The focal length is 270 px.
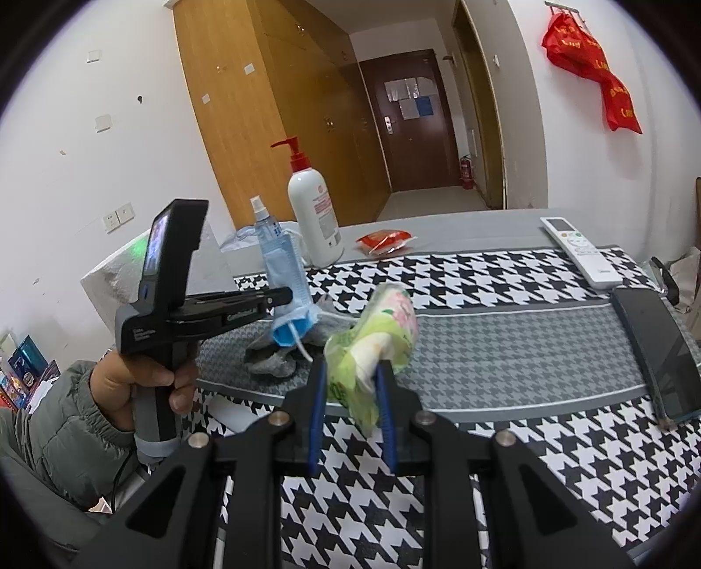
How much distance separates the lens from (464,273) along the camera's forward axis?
0.975ft

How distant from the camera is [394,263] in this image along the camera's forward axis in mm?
355

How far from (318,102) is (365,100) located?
1.729 m

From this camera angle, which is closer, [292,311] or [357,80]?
[292,311]

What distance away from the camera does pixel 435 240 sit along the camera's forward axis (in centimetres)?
38.7

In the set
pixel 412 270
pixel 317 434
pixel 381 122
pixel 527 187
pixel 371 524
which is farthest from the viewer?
pixel 381 122

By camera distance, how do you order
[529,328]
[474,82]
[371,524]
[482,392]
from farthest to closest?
1. [474,82]
2. [529,328]
3. [482,392]
4. [371,524]

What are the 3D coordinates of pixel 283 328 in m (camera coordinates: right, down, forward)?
(-0.062, 0.028, 0.238)

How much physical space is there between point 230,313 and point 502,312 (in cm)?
23.7

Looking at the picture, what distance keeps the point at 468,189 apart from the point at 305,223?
3.424 m

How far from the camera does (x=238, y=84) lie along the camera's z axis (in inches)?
41.45

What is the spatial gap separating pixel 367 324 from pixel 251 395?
0.155 m

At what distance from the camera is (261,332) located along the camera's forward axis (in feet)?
1.000

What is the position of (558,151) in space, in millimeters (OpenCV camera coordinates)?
(929, -656, 793)

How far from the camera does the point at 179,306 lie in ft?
0.554

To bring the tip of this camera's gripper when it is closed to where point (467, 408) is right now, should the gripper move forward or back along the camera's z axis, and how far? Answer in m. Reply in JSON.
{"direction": "forward", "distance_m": 0.034}

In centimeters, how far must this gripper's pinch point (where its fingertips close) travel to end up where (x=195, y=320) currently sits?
11.5

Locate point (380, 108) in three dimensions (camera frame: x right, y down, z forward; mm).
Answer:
(401, -2571, 2970)

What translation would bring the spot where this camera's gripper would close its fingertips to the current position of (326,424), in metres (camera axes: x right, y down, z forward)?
(-0.020, 0.058, 0.055)

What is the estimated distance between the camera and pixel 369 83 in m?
2.769

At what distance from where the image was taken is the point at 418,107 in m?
2.826

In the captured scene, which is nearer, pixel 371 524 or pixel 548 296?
pixel 371 524

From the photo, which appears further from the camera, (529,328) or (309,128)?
(309,128)

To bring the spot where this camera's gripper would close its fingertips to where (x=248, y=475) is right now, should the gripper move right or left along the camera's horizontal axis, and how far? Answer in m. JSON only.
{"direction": "left", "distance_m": 0.026}

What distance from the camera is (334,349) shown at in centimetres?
12.2

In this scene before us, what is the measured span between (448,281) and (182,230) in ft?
0.885

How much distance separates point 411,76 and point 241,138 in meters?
2.771
